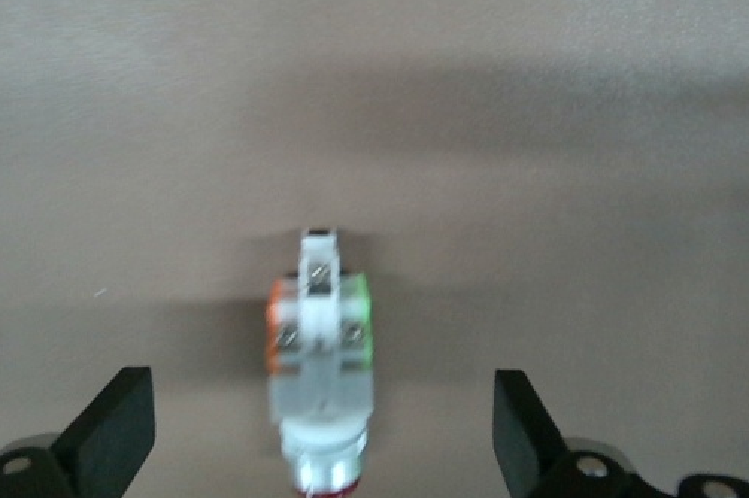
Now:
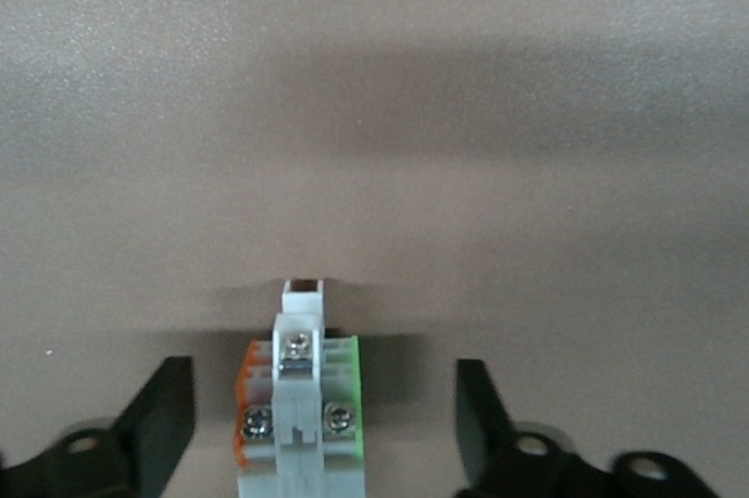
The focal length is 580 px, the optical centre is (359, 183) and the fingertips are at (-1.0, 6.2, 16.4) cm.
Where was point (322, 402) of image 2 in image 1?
[339, 321]
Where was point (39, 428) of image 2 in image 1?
[94, 356]
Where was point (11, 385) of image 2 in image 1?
[67, 321]
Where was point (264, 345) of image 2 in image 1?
[286, 282]
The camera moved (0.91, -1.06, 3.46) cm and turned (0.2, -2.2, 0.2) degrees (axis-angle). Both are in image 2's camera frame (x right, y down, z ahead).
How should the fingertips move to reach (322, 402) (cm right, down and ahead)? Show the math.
In image 1: (339, 321)
Lens distortion: small
Corrected for the turn = (339, 321) rotated by (-0.2, 2.2, -0.2) degrees = (362, 323)
Shift in y = 323 - 402 = -79 px
Pixels from centre = 323 - 183 = 140 px
Depth = (focal length × move down - pixels from centre × move ahead) / shift = (580 × (-1.06) - 140 × 3.46) / (-79) = (-614.8 - 484.4) / (-79) = -1099.2 / (-79) = 13.9 cm
Right of the camera = (x - centre x) × depth / focal length = (322 - 359) × 13.9 / 580 = -0.9 cm
Down from the camera = (y - centre y) × depth / focal length = (402 - 183) × 13.9 / 580 = 5.2 cm
Offset = (right, down, depth) - fingertips = (-0.9, 5.2, 13.9) - (-1.0, 6.2, 16.4) = (0.1, -1.0, -2.5) cm
Is that point where the fingertips would close? maybe
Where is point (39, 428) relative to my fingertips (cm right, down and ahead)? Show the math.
In image 1: (94, 356)
Lens distortion: small
Corrected for the turn = (94, 356) rotated by (-0.2, 2.2, -0.2) degrees = (121, 356)
Shift in x = 121 - 39 = 82 px
Pixels from centre = 121 - 359 = -238 px
Depth = (focal length × move right - pixels from centre × move ahead) / shift = (580 × 0.91 - (-238) × 3.46) / 82 = (527.8 - (-823.48)) / 82 = 1351.28 / 82 = 16.5 cm
Right of the camera ≈ -9.2 cm
Down from the camera ≈ 7.1 cm
Offset = (right, down, depth) - fingertips = (-9.2, 7.1, 16.5) - (-1.0, 6.2, 16.4) = (-8.2, 0.9, 0.1) cm
Is that point where the fingertips would close? no
